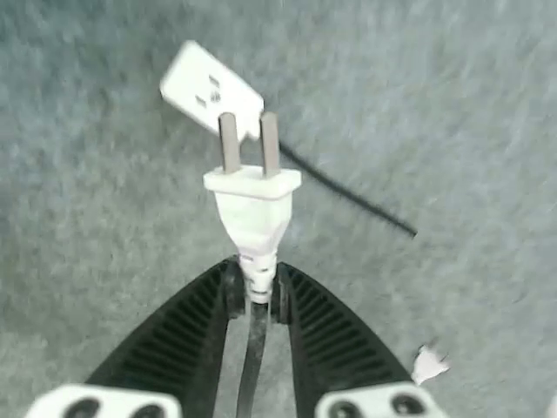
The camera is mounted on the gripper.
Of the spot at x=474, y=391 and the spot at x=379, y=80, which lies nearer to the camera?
The spot at x=379, y=80
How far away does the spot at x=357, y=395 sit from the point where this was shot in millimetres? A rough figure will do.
74 millimetres
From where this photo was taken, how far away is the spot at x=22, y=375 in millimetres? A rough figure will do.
261 millimetres
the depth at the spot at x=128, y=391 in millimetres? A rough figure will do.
74 millimetres
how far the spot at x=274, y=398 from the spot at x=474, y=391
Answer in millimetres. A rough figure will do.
194 millimetres
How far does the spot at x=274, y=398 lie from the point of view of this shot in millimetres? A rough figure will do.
318 millimetres
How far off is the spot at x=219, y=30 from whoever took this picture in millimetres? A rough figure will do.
208 millimetres
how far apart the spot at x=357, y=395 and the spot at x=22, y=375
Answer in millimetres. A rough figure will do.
278 millimetres
